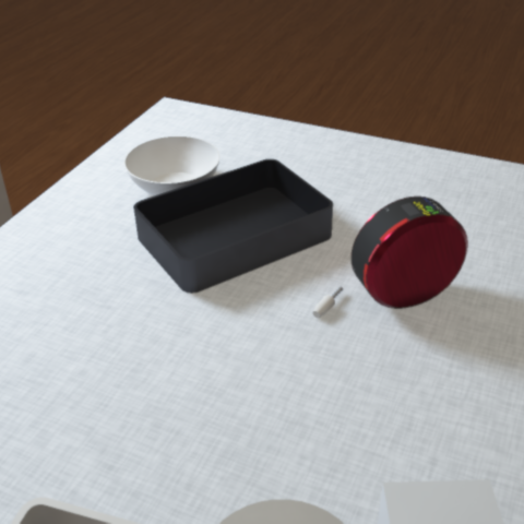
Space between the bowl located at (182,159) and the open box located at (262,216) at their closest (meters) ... 0.006
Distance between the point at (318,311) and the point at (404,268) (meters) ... 0.073
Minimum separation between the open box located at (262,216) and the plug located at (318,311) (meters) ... 0.062
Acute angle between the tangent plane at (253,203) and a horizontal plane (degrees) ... 0
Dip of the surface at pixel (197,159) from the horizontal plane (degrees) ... 53
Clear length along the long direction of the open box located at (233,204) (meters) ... 0.143
